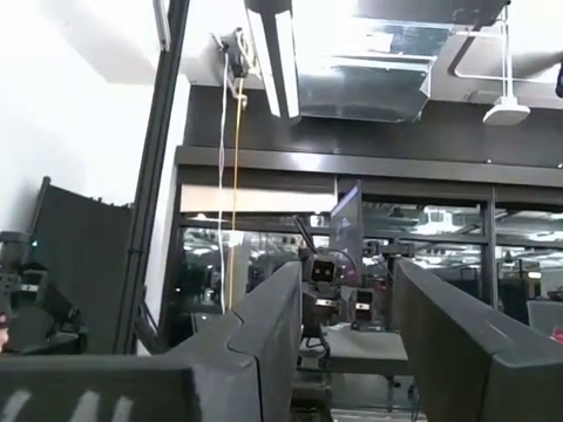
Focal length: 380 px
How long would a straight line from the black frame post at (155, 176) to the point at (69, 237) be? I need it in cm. ~249.2 centimetres.
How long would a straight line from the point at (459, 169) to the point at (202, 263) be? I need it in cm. ~261.9 centimetres.
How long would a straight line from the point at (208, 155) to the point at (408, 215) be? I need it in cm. ~206.0 centimetres.
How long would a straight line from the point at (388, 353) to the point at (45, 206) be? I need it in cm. ~264.2 centimetres.
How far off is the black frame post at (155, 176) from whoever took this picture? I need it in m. ~0.833 metres.
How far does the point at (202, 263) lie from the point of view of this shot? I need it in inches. ~145.2 inches.
